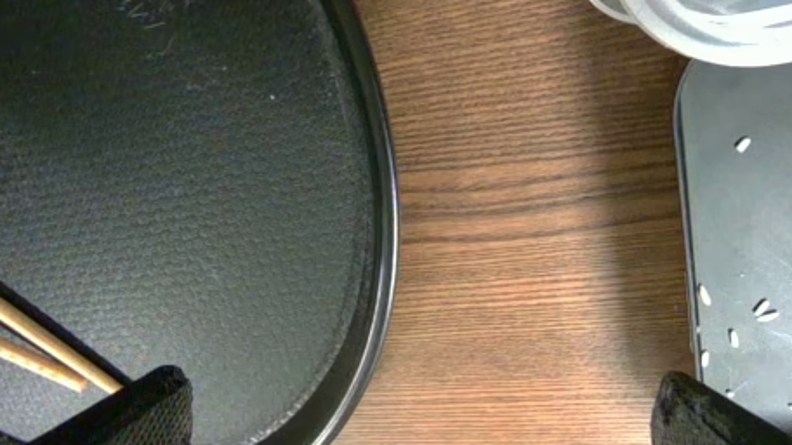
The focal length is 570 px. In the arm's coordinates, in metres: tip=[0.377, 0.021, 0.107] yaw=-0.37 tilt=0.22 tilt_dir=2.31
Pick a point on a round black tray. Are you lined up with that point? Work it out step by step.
Round black tray: at (132, 150)
Spot straight below the gripper: (484, 188)
Error right in the picture ≈ -0.139 m
Error up in the picture ≈ 0.006 m
Picture right, in the arm's axes = (cos(yaw), sin(yaw)) = (cos(-0.37), sin(-0.37)) = (0.932, -0.362)
Picture up, in the arm's axes = (-sin(yaw), cos(yaw)) = (0.362, 0.932)
Move = error right × picture right + error up × picture up = -0.139 × (0.932, -0.362) + 0.006 × (0.362, 0.932) = (-0.127, 0.056) m
Goal = tip + move = (0.377, 0.021) + (-0.127, 0.056) = (0.250, 0.077) m
Length of the move = √((-0.127)² + 0.056²) = 0.139 m
Lined up (within 0.02 m)? 0.139 ≥ 0.02, so no
